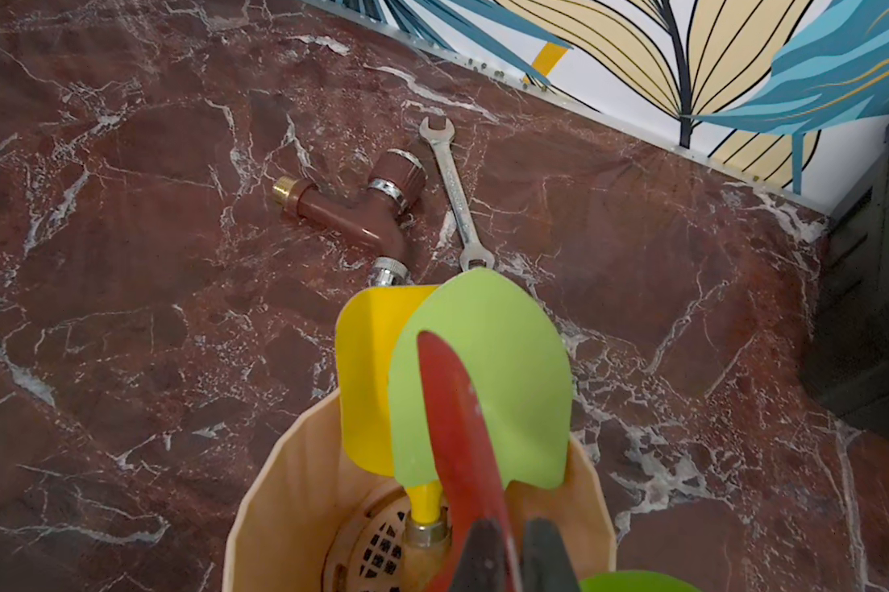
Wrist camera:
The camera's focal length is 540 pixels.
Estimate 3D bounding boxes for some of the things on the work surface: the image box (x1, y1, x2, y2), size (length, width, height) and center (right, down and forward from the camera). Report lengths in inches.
1. brown pipe fitting: [271, 149, 426, 267]; [4.1, 2.5, 1.5]; [-2.7, -2.8, 15.7] in

